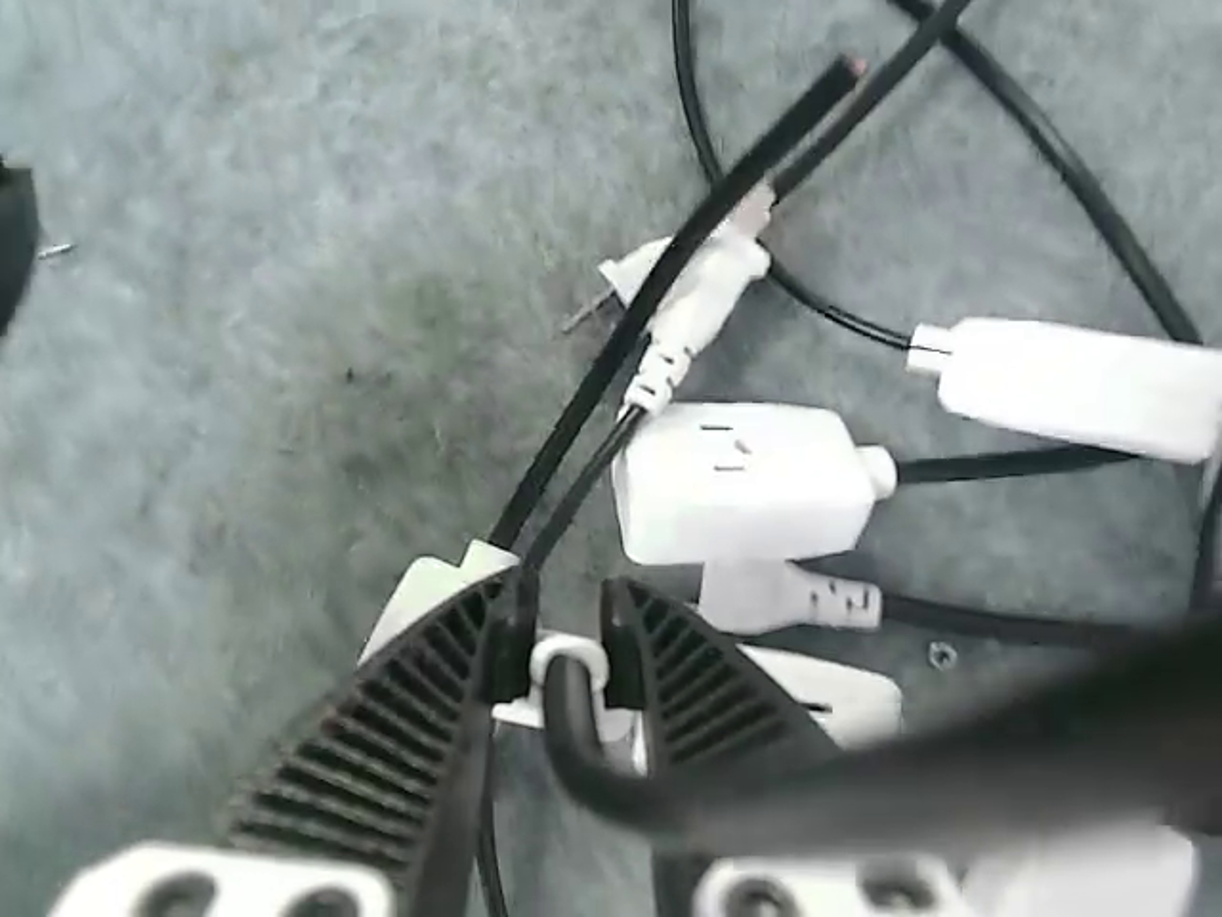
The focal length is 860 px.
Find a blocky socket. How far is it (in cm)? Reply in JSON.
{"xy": [743, 484], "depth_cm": 17.3}
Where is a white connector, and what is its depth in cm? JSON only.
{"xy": [569, 646], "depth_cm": 11.7}
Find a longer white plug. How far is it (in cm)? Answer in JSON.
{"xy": [1072, 383], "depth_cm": 17.1}
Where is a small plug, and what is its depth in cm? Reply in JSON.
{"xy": [686, 297], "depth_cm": 18.6}
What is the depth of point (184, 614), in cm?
20.2
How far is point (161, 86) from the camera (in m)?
0.246
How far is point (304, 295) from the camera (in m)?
0.225
